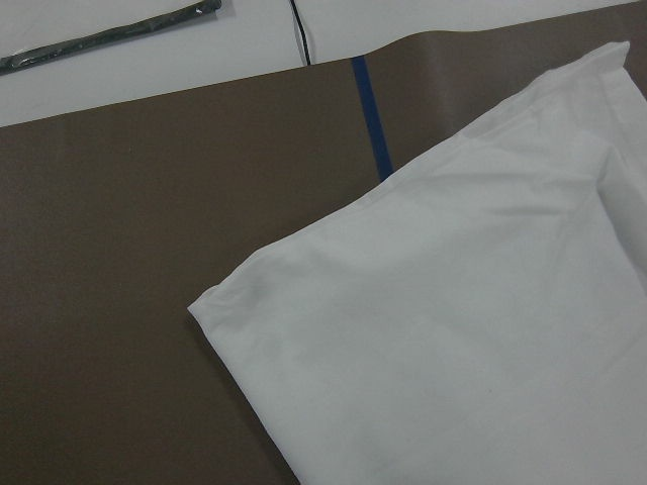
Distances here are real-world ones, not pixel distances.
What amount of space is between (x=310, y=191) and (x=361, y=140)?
2.08 inches

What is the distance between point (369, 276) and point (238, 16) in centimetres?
35.8

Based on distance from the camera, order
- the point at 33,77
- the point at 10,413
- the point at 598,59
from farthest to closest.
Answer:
the point at 33,77
the point at 598,59
the point at 10,413

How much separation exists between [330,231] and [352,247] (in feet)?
0.060

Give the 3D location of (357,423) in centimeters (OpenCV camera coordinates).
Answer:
(2.0, 10.7, 28.1)

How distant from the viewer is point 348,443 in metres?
0.278

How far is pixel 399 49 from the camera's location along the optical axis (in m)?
0.355

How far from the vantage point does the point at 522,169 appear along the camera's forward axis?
0.324m

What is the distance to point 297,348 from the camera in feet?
0.978

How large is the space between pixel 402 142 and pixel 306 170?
0.071 meters

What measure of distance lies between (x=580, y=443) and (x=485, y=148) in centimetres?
19.5

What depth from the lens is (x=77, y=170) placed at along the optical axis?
13.73 inches

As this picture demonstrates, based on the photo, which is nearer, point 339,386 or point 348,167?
point 339,386

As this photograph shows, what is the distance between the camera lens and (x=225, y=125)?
0.351 meters

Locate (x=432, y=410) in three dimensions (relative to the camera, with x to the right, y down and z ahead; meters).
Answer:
(0.064, 0.098, 0.280)

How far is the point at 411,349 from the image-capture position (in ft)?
0.957

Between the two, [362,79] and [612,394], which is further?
[362,79]

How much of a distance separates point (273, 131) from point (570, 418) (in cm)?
26.9

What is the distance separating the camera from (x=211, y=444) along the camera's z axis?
0.284 m

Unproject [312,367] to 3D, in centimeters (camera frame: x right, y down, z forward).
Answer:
(-0.7, 7.6, 29.3)

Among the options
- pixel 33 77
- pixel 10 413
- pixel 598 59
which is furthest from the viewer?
pixel 33 77

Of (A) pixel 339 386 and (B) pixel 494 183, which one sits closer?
(A) pixel 339 386

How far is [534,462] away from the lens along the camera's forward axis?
26.7cm
